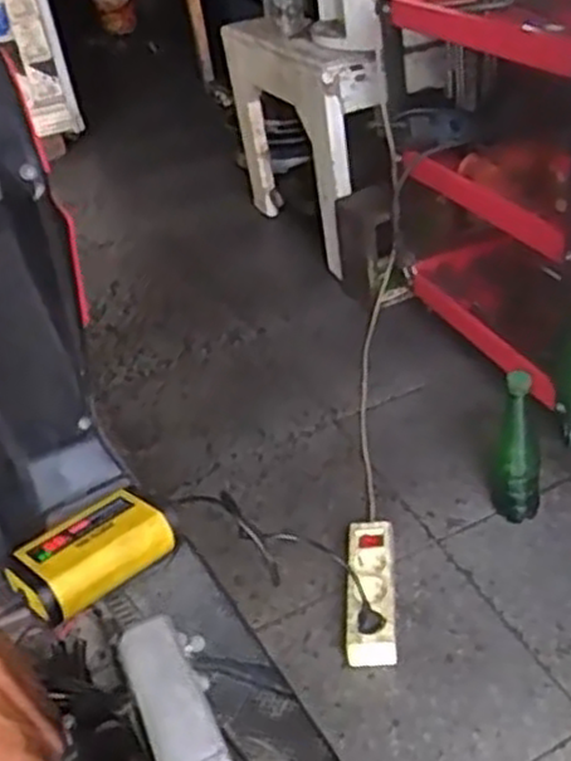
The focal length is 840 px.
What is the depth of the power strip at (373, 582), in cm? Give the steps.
Edges: (367, 522), (371, 667)
Real size: about 17.7 cm
Size in the image = sqrt((371 - 367)^2 + (667 - 522)^2) = 145 px
Distance from the camera = focal length * real size / size in the image = 840 * 17.7 / 145 = 102.5 cm
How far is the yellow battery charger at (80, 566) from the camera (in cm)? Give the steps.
Edges: (22, 598), (162, 511)
Real size: about 13.7 cm
Size in the image = sqrt((162 - 22)^2 + (598 - 511)^2) = 165 px
Distance from the camera = focal length * real size / size in the image = 840 * 13.7 / 165 = 69.7 cm
